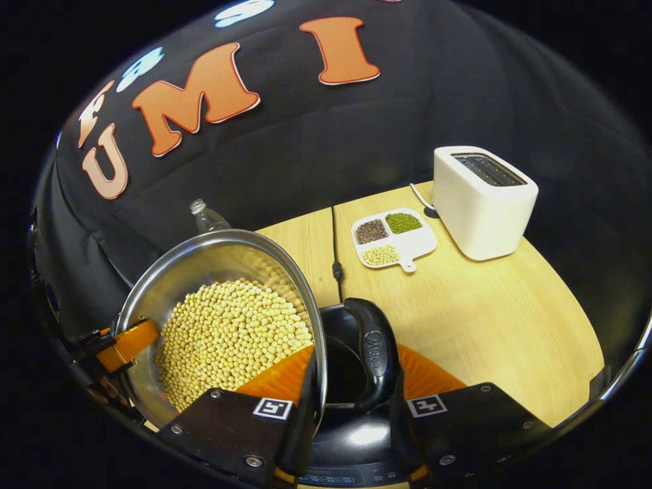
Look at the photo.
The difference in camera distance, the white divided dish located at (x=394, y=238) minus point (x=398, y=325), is 11.6 cm.
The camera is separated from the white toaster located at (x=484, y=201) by 22.8 cm.
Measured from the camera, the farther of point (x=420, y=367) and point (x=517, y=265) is point (x=517, y=265).
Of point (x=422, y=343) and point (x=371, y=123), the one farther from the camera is point (x=371, y=123).
